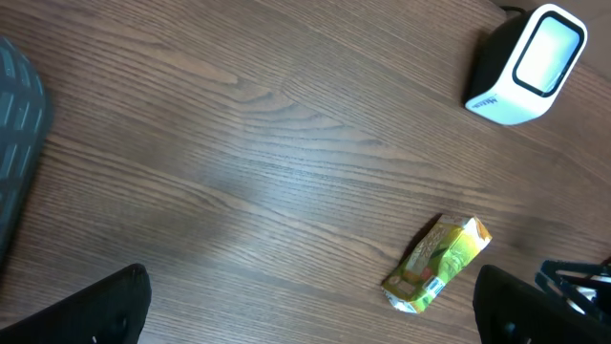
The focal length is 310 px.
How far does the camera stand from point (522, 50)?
0.358m

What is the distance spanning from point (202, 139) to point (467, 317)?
0.416 m

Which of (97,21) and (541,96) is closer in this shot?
(97,21)

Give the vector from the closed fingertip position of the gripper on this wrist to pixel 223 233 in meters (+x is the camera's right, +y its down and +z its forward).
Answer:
(-0.090, 0.031, 0.235)

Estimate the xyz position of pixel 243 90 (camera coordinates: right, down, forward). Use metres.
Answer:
(-0.071, -0.091, 0.339)

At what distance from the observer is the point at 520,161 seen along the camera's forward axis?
17.98 inches

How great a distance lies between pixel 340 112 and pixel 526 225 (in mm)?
335

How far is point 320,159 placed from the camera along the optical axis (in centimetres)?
36.3

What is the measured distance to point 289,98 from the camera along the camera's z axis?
354 millimetres

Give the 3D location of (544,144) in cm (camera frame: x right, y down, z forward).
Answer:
(36.2, -4.4, 47.2)

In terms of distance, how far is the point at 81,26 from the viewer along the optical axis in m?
0.294

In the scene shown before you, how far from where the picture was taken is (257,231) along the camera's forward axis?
13.41 inches

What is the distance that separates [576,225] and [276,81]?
0.519 metres

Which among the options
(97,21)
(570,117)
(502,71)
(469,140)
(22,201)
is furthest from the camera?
(570,117)

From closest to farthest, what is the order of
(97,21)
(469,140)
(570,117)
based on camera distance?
(97,21), (469,140), (570,117)

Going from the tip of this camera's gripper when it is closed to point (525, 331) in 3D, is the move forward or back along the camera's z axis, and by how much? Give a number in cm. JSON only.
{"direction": "back", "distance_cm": 2.8}

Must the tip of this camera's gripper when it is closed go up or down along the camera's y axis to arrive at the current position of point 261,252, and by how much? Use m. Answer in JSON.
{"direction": "down", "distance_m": 0.054}

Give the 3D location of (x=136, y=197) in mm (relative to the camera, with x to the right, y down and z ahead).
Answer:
(-172, 24, 306)

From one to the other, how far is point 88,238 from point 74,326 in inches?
10.98

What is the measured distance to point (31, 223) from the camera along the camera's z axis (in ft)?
0.920

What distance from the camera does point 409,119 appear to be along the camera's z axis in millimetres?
400

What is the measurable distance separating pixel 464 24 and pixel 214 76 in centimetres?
35.0

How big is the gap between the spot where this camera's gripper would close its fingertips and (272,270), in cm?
26.4

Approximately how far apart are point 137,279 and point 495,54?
17.92 inches

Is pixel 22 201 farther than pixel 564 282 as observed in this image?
No

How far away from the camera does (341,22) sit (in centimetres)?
37.5

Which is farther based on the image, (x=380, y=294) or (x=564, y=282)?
(x=380, y=294)
